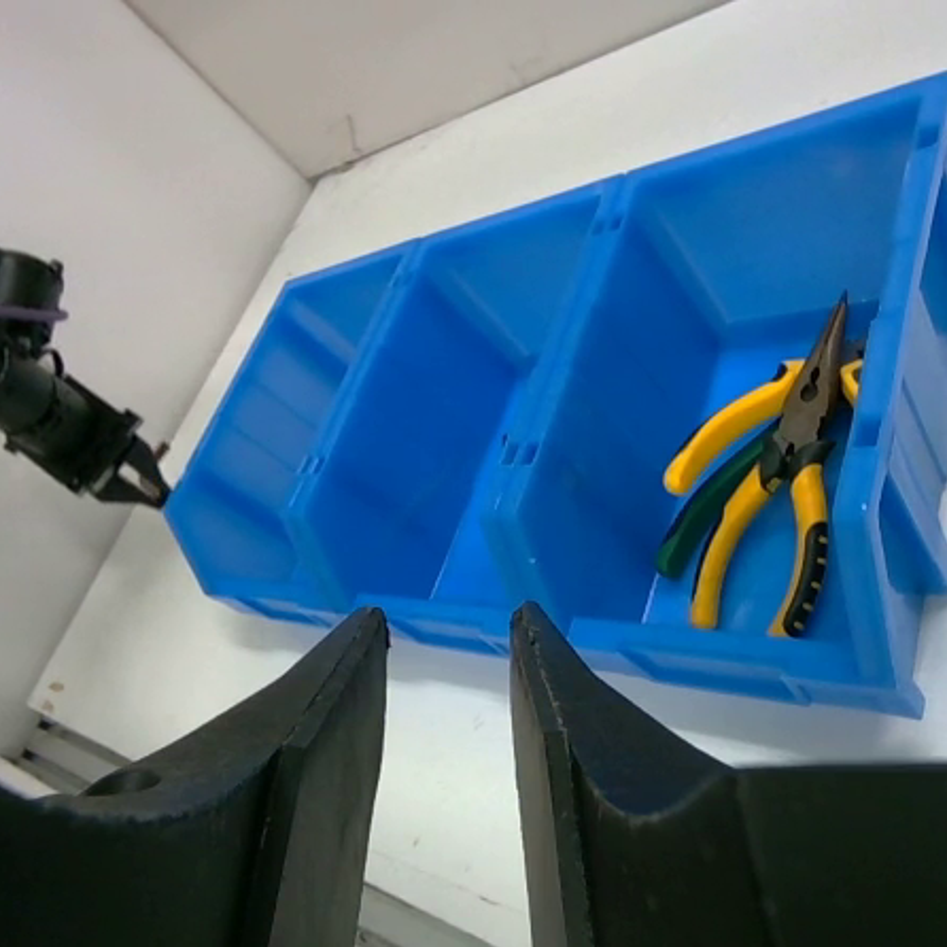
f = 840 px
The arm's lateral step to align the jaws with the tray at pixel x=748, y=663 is 10.7 cm to the right.
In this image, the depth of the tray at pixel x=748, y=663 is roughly 31.2 cm.
